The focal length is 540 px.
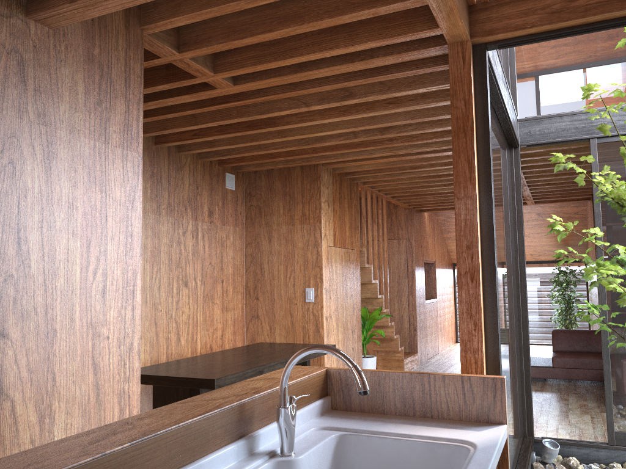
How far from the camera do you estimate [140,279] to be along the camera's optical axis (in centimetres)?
219

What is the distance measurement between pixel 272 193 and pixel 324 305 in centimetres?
118

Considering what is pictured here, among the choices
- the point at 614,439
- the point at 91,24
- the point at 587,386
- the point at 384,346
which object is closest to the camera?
the point at 91,24

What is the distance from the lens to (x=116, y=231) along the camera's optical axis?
2085mm

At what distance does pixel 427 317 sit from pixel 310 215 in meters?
4.16

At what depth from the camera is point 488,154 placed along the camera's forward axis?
2.43m

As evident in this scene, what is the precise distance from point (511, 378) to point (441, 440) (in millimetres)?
2275

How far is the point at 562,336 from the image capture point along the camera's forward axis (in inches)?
268

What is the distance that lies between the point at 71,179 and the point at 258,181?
3.39 metres

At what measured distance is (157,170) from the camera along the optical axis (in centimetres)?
418

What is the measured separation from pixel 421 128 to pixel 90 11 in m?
2.60

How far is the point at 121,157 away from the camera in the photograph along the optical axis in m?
2.13

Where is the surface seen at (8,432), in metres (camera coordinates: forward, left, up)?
(1.65, 0.95, -0.59)

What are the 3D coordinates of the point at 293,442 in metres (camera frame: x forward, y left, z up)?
(1.34, 0.07, -0.51)

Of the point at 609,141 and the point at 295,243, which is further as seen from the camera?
the point at 295,243

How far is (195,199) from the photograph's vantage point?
4604 mm

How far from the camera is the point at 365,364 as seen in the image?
5.99 m

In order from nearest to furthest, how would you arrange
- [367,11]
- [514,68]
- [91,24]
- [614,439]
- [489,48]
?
[91,24] → [367,11] → [489,48] → [614,439] → [514,68]

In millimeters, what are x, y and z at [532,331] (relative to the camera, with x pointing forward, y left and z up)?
(10074, -3908, -1743)

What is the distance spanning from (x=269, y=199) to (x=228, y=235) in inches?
20.8

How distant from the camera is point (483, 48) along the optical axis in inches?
97.1

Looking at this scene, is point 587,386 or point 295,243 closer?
point 295,243

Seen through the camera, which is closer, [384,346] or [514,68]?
[514,68]
